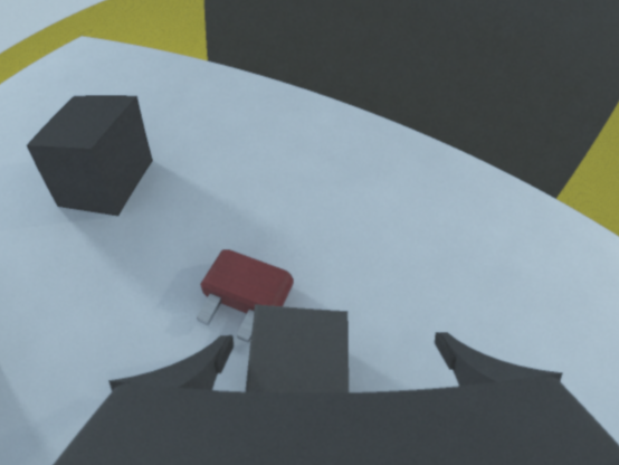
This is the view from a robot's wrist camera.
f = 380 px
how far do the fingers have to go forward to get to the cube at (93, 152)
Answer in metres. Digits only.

0.052

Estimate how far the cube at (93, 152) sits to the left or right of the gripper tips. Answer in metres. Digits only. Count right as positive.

-0.130

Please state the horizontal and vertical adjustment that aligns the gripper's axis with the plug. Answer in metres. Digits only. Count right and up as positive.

[-0.043, 0.008]

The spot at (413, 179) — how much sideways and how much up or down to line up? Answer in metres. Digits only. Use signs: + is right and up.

[0.060, 0.056]

